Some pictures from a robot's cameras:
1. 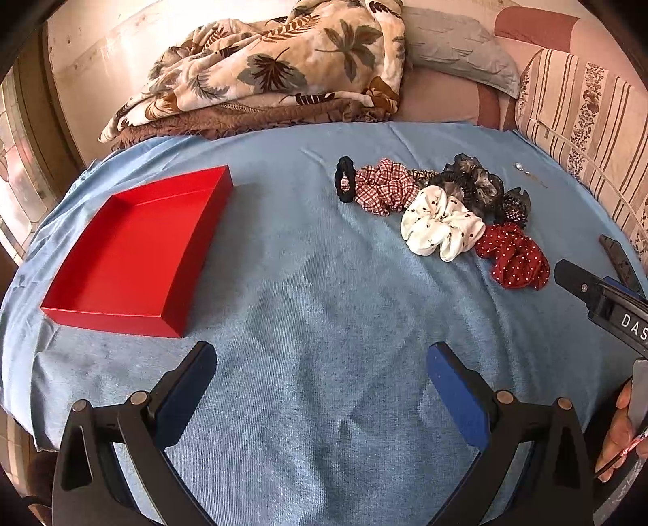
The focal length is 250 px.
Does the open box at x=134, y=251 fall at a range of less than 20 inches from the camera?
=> yes
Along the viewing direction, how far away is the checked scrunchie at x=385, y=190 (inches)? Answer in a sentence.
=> It's 10.1 inches away.
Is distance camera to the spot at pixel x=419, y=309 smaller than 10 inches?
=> yes
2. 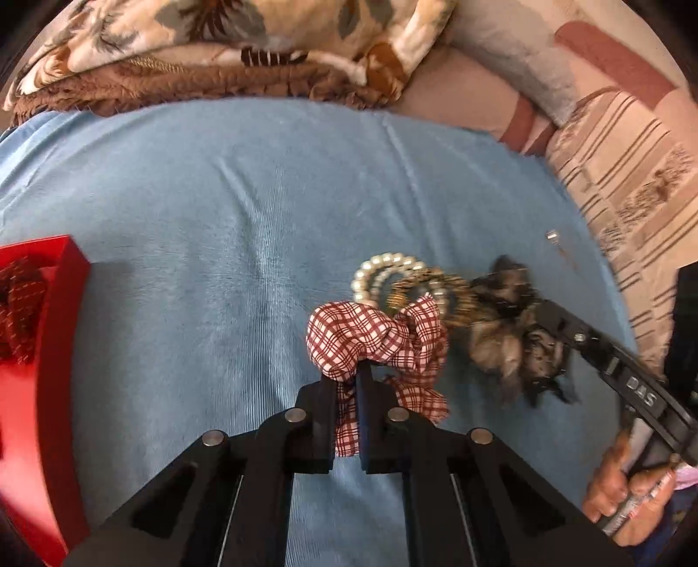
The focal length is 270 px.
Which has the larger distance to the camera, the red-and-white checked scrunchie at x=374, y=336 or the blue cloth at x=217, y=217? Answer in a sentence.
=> The blue cloth, it's more distant.
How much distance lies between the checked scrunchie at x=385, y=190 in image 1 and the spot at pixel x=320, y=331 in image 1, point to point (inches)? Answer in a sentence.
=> My estimate is 6.6 inches.
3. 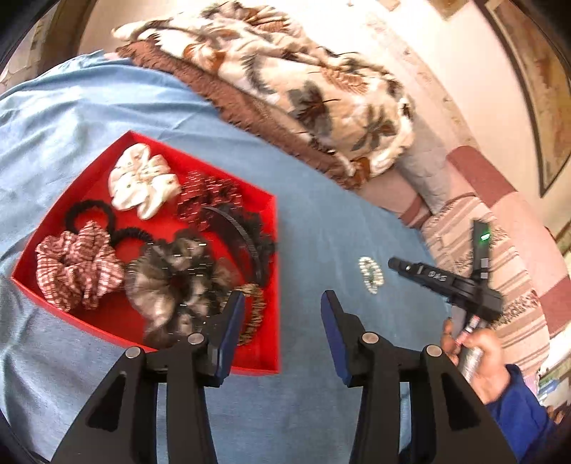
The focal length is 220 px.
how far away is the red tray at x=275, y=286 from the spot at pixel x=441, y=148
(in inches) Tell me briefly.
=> Around 37.7 inches, point to point.
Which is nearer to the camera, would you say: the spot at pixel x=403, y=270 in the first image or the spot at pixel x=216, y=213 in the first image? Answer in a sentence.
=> I'd say the spot at pixel x=403, y=270 in the first image.
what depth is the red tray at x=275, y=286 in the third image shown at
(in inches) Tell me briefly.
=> 8.5 inches, roughly.
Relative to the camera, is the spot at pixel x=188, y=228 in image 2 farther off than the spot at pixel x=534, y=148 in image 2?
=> no
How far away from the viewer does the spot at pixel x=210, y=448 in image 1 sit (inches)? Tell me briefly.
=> Looks like 4.9 inches.
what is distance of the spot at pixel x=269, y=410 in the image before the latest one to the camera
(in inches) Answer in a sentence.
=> It's roughly 5.3 inches from the lens.
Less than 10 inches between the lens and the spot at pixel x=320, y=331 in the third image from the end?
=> yes
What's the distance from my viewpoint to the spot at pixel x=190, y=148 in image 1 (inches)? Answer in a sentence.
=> The depth is 18.3 inches.
